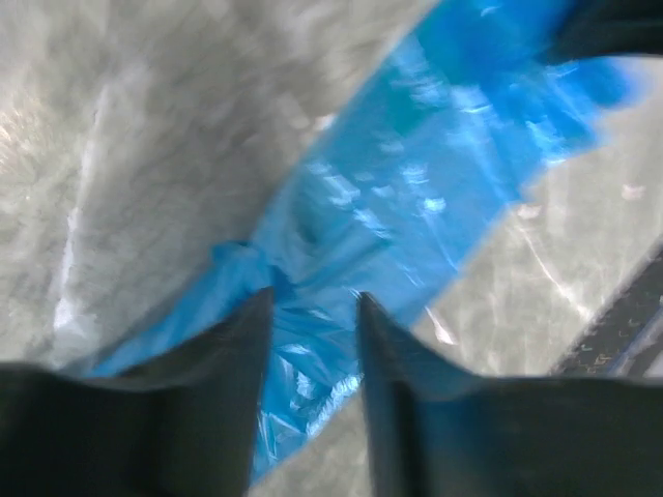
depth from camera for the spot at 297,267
175 millimeters.
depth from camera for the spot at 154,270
152 millimeters.
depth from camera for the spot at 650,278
329 millimeters.
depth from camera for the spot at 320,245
177 millimeters.
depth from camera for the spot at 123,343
154 millimeters.
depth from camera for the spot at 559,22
188 millimeters.
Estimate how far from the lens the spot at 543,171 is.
235 millimeters.
